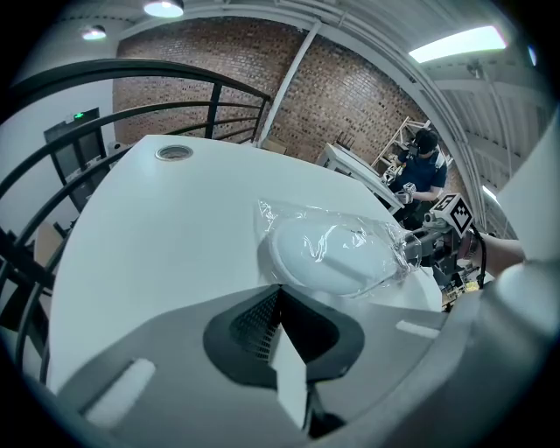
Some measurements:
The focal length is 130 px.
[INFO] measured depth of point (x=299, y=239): 16.4 cm
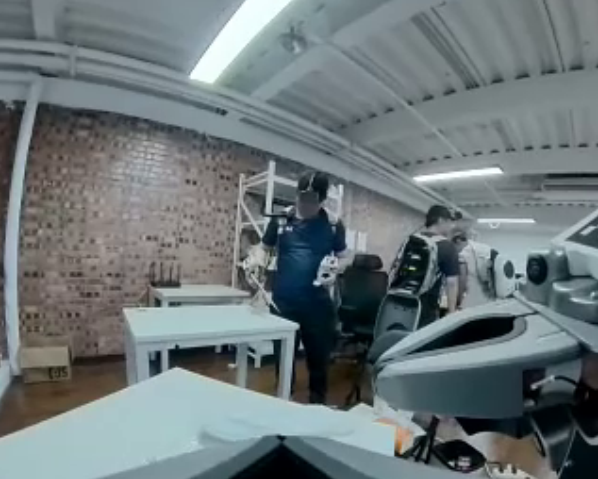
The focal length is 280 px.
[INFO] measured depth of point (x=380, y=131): 309.7 cm
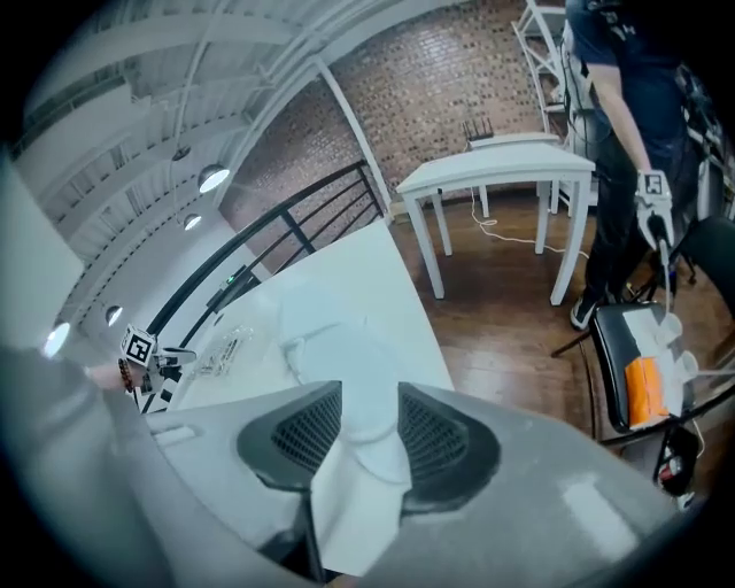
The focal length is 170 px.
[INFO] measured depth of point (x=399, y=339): 17.9 cm
